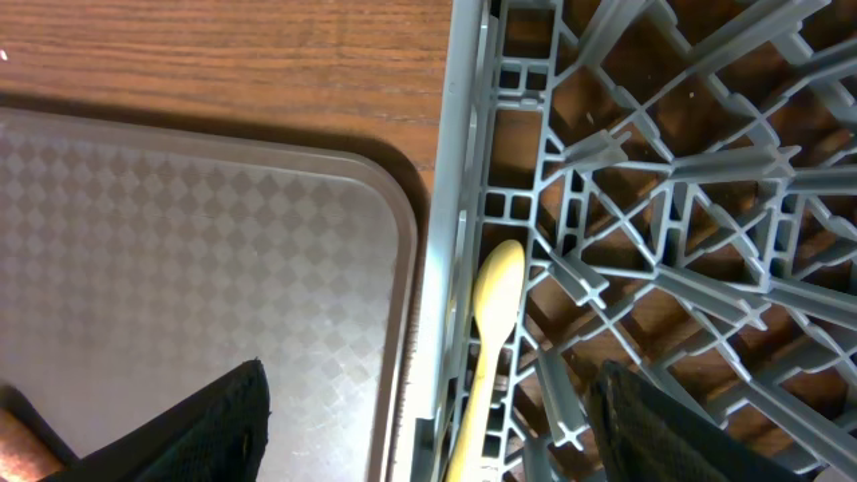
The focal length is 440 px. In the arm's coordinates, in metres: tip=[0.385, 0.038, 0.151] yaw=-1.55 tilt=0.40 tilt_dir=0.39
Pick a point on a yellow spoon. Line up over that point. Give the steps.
Yellow spoon: pixel (498, 288)
Where the gripper would land: (451, 325)
Error right in the image ≈ 0.017 m
Error up in the image ≈ 0.004 m
Image right, in the arm's axes = (cos(yaw), sin(yaw)) = (cos(-1.55), sin(-1.55)) = (0.021, -1.000)
Image up, in the arm's axes = (-sin(yaw), cos(yaw)) = (1.000, 0.021)
Move = error right · image right + error up · image up = 0.017 · (0.021, -1.000) + 0.004 · (1.000, 0.021) = (0.004, -0.017) m
Target = tip + move = (0.385, 0.038) + (0.004, -0.017) = (0.389, 0.021) m
Distance to move = √(0.004² + (-0.017)²) = 0.017 m
Lined up to begin with (within 0.02 m)? 0.017 < 0.02, so yes
